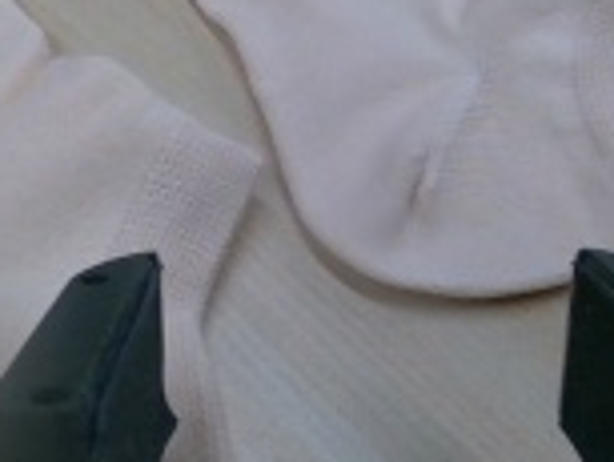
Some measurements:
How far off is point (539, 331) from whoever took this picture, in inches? 5.7 inches
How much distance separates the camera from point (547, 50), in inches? 7.2 inches
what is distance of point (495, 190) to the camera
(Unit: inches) 6.3 inches
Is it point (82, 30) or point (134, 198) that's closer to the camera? point (134, 198)
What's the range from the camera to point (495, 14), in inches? 7.4 inches
